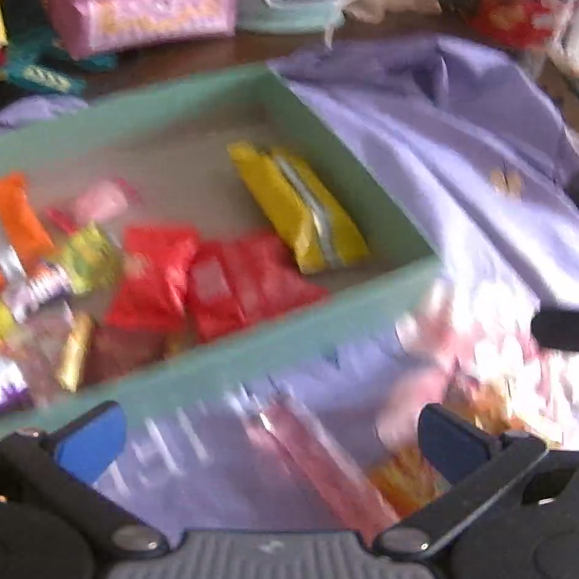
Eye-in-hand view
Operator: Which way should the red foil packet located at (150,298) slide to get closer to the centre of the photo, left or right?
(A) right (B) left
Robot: A
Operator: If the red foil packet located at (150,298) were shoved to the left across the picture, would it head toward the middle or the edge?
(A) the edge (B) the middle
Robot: A
